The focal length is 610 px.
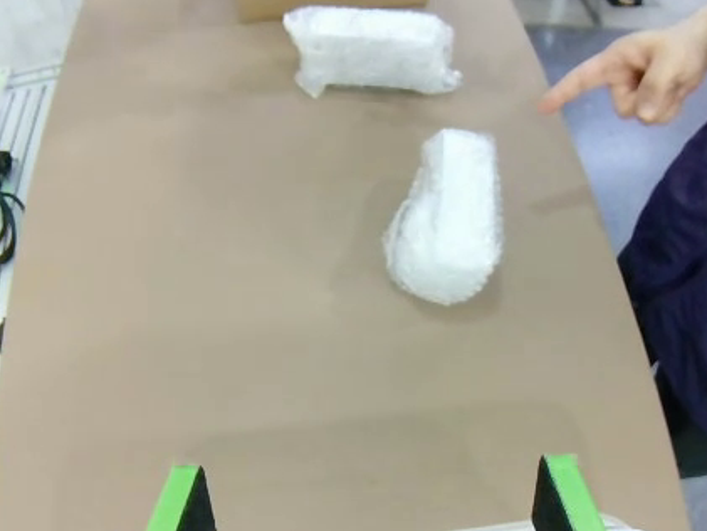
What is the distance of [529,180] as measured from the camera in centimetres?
60.4

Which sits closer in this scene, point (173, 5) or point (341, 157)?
point (341, 157)

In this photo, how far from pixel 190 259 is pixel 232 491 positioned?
8.67 inches

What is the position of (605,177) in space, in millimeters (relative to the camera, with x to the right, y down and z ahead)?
(764, -276, 1749)

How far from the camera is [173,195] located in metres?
0.599

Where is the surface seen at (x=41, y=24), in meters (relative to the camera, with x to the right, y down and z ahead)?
(-1.048, -0.824, 1.773)

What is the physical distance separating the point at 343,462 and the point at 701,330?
390 millimetres

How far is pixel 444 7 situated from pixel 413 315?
0.448 m

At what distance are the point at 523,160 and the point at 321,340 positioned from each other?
0.936ft

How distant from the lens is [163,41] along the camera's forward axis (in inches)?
28.67

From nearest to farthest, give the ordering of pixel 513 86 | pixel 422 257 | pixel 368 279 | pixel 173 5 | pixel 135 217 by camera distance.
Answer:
pixel 422 257
pixel 368 279
pixel 135 217
pixel 513 86
pixel 173 5

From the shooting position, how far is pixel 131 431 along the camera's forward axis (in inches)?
18.83

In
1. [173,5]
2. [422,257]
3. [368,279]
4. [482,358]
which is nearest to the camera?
[422,257]

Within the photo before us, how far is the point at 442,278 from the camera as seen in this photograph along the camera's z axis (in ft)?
1.574

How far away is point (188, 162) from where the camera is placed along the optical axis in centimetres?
62.2

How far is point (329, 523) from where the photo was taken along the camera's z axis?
0.441 metres

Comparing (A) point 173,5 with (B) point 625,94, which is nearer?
(B) point 625,94

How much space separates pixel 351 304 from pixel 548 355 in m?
0.178

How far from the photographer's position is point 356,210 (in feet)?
1.923

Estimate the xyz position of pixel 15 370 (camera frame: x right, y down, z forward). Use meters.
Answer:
(-0.315, 0.093, 0.506)

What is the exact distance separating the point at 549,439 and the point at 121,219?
45.3 cm

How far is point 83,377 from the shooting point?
503 millimetres
